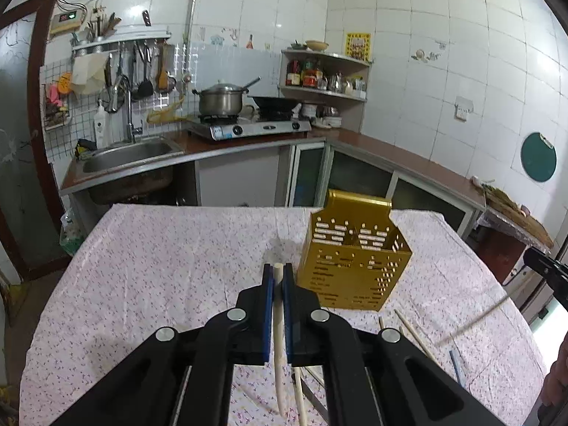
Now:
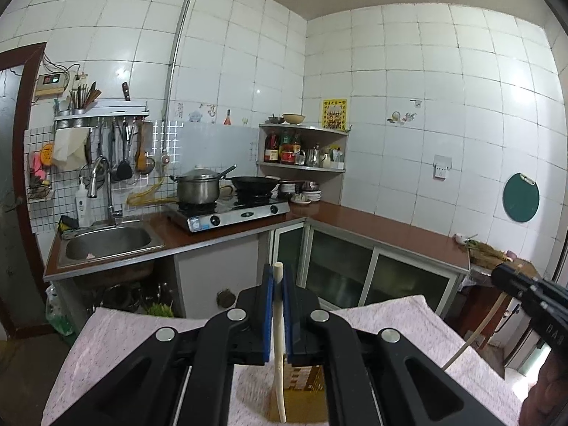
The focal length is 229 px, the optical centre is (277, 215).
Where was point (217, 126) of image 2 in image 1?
[239, 49]
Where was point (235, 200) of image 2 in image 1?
[257, 117]
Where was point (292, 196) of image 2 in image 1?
[313, 120]
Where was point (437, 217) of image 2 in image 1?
[456, 157]
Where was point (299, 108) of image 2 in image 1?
[322, 38]
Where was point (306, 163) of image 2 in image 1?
[328, 88]
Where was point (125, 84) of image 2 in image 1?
[145, 12]
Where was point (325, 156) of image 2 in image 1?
[348, 84]
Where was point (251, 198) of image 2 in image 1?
[273, 114]
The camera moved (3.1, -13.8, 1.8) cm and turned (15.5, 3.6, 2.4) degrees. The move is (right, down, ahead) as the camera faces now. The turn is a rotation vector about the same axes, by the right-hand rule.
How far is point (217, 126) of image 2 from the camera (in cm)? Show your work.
Same point in image 1: (239, 49)
Lens distortion: too large to triangulate
Depth ≈ 152.8 cm
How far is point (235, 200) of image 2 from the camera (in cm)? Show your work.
Same point in image 1: (257, 117)
Lens distortion: too large to triangulate
Depth ≈ 144.5 cm
